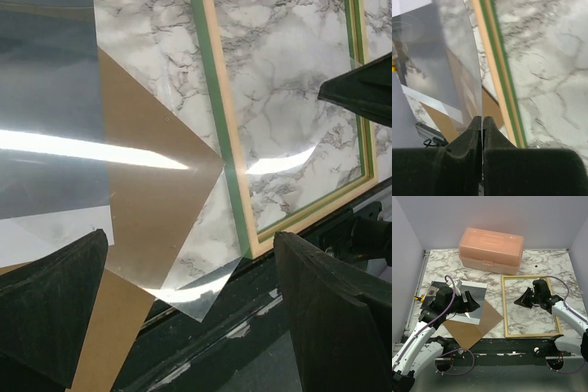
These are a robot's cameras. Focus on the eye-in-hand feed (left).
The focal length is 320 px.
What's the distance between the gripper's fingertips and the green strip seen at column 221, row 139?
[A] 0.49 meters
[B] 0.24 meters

B

